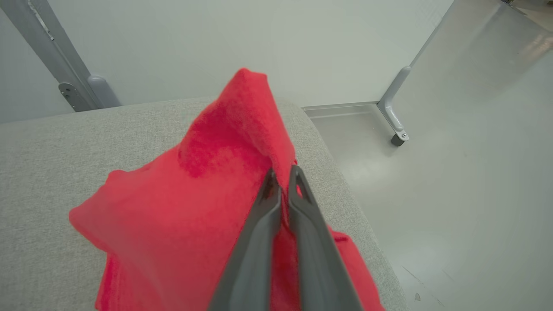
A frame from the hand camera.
In this photo, of the spot at pixel (42, 99) and the spot at pixel (82, 290), the more distant one is the spot at pixel (42, 99).
From the viewpoint of this photo, the spot at pixel (49, 220) is 196 millimeters away.
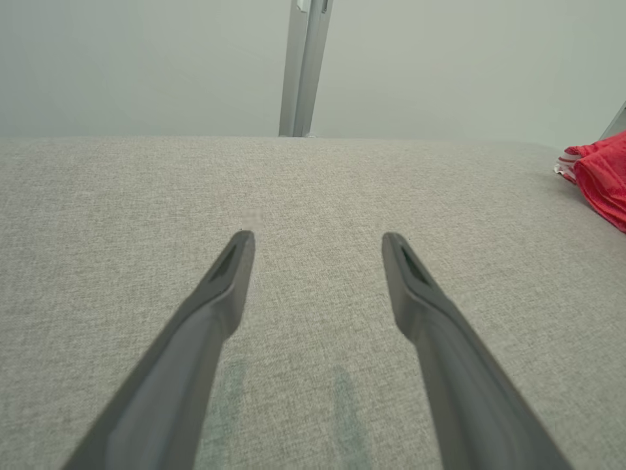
In this photo, of the grey metal post at (304, 66) and the spot at pixel (579, 276), the more distant one is the grey metal post at (304, 66).
From the viewpoint of this photo, the spot at pixel (411, 290) is 81 millimeters away.
